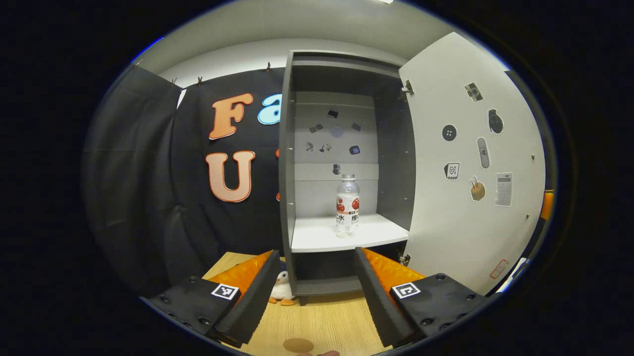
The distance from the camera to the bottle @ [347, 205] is 41.5 centimeters.
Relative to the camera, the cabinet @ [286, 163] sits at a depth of 32.3 centimeters.
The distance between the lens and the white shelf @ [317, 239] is 40.9 centimeters.
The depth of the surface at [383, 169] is 59.8 centimeters.
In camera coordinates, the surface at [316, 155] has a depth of 63.2 centimeters.
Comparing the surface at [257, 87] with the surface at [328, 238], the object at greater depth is the surface at [257, 87].
